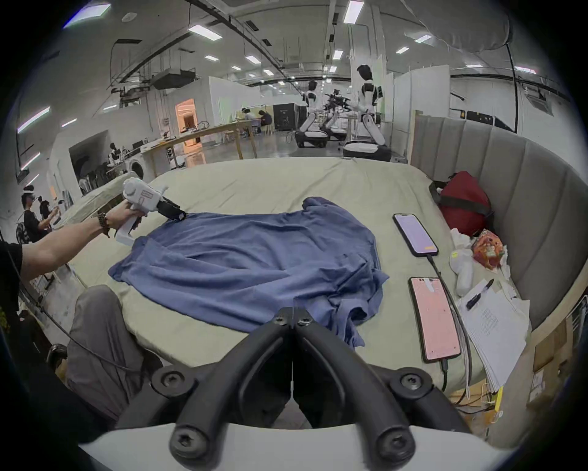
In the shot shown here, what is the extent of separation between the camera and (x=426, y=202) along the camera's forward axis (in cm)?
50.5

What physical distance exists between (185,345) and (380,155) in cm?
262.4

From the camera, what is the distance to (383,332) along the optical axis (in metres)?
0.21

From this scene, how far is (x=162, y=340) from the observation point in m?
0.20

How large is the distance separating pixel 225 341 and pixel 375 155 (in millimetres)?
2541

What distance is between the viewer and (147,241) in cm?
40.0

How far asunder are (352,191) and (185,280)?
0.56m

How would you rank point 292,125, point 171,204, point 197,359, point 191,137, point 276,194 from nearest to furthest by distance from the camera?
point 197,359 → point 171,204 → point 276,194 → point 191,137 → point 292,125

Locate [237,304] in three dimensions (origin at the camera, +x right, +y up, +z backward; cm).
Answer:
(-9.1, -11.2, -25.9)

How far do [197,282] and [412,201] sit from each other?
67.1 centimetres

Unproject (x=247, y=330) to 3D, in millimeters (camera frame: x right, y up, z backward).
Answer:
(-70, -142, -230)

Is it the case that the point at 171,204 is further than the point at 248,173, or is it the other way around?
the point at 248,173

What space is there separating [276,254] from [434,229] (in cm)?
43.6

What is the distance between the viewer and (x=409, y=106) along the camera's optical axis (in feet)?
6.77

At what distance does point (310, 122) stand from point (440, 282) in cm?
391.6

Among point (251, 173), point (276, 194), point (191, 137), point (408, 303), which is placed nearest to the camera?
point (408, 303)

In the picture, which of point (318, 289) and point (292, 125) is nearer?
point (318, 289)

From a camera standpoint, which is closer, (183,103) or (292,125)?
(183,103)

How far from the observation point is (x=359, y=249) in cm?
33.0

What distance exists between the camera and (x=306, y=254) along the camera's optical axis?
341mm

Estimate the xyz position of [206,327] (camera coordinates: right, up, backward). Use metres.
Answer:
(-0.141, -0.148, -0.231)

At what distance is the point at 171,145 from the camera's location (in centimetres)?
176.6

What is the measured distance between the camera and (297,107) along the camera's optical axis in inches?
266.76
